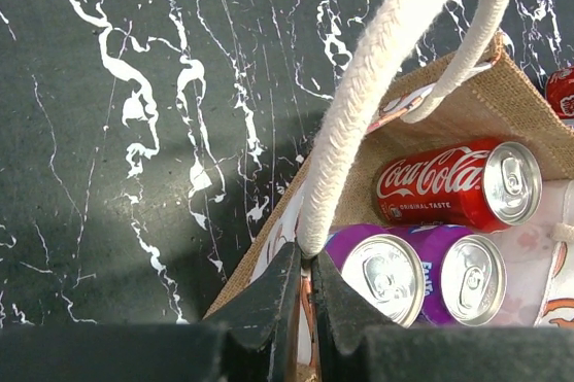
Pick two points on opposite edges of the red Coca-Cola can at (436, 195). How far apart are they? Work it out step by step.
Real size ≈ 11.6 cm
Edge pixels: (379, 209), (539, 173)
Apparent size = √((539 − 379)² + (209 − 173)²) = 164 px
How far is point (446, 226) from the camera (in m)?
0.247
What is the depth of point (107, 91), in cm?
25.9
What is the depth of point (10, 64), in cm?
23.7
